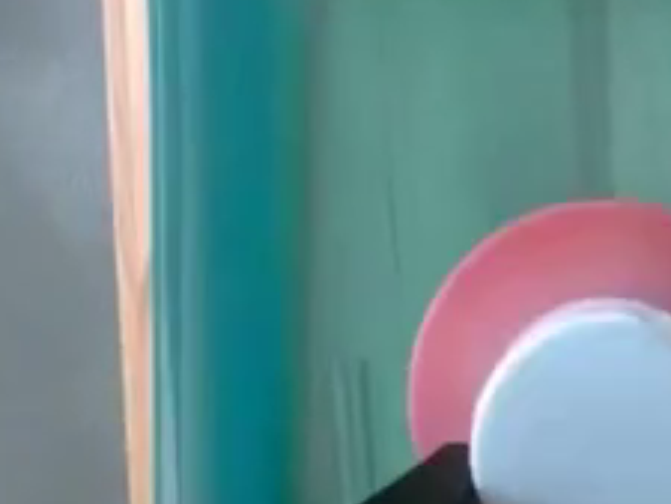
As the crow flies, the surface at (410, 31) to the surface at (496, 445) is 186 millimetres.
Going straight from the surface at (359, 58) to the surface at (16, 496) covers 1175 millimetres.
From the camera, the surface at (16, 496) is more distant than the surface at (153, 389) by 1086 millimetres.
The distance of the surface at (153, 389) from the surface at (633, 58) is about 140 millimetres.
